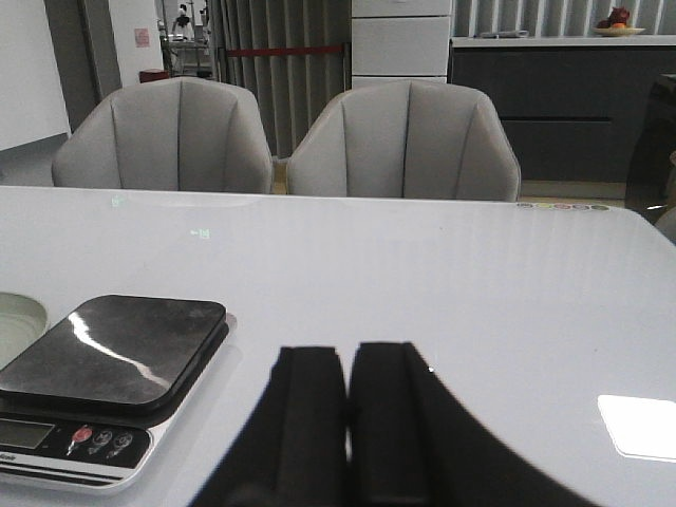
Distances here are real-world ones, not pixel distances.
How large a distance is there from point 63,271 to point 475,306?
48.5 cm

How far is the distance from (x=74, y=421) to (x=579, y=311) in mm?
460

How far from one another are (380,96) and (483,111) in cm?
22.8

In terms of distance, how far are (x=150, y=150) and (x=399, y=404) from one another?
4.032 ft

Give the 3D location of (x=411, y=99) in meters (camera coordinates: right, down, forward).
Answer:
(0.171, -0.315, 1.163)

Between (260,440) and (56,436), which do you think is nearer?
(260,440)

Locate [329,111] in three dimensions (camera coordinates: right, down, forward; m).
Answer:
(-0.013, -0.288, 1.154)

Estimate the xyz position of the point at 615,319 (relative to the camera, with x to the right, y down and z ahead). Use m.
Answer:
(0.274, 0.077, 0.513)

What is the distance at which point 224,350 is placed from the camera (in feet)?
1.545

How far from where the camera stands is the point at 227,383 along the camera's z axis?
0.426 metres

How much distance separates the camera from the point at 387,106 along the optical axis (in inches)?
45.80

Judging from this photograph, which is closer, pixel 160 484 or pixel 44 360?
pixel 160 484

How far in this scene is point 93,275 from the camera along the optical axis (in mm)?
628

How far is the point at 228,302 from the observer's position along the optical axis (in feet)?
1.828

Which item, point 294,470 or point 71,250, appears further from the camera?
point 71,250

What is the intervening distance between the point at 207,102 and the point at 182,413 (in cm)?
94.2

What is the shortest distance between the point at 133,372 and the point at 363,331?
0.211 m

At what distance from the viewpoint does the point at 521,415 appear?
1.279 ft

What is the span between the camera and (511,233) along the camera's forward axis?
2.378ft

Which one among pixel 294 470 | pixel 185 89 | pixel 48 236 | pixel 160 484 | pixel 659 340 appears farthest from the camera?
pixel 185 89

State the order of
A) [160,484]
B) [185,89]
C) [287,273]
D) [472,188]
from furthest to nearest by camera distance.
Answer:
[185,89] → [472,188] → [287,273] → [160,484]

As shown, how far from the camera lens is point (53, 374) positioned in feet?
1.252

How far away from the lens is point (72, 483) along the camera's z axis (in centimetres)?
30.8
